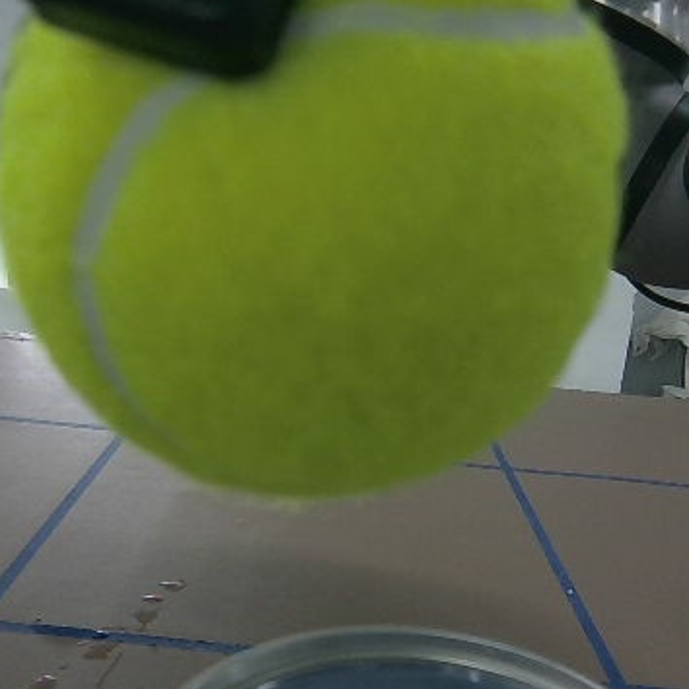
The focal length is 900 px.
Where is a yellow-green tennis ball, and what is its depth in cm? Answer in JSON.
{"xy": [306, 213], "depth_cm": 8.5}
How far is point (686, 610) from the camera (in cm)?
67.0
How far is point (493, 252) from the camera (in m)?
0.094
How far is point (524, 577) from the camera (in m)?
0.697
